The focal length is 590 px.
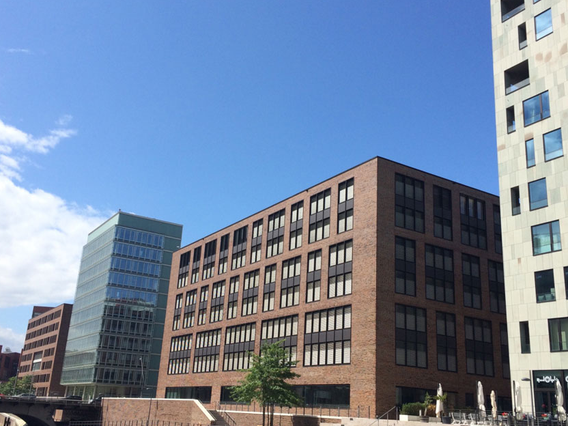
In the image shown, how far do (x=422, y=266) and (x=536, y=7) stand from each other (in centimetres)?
2295

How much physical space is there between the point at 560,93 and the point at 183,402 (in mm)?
48670

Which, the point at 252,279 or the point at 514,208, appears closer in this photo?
the point at 514,208

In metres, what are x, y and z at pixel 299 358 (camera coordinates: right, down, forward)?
(1.44, 13.61, 55.34)

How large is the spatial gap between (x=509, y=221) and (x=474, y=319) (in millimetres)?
16777

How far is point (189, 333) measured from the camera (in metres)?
78.2

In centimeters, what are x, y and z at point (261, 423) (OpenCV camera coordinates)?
(-213, 1959, 5486)

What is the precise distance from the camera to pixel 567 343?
35809 mm

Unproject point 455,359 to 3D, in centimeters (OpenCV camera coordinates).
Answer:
(1517, 1299, 5251)

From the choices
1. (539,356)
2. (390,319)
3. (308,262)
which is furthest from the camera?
(308,262)

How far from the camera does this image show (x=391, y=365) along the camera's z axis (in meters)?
47.8

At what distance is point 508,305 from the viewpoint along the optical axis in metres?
40.4

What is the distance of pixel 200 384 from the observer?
235ft

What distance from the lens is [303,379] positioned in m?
53.9

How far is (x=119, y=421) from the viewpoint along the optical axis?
250ft

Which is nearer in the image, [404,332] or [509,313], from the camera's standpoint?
[509,313]

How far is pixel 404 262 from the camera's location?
170 feet

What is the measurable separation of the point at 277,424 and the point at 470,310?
67.8 feet

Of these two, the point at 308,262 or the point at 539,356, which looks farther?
the point at 308,262

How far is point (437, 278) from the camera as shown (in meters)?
53.9

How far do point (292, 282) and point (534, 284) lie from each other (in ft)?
86.6

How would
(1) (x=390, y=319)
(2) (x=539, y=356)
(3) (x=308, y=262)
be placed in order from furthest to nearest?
1. (3) (x=308, y=262)
2. (1) (x=390, y=319)
3. (2) (x=539, y=356)

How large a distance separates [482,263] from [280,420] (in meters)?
24.3
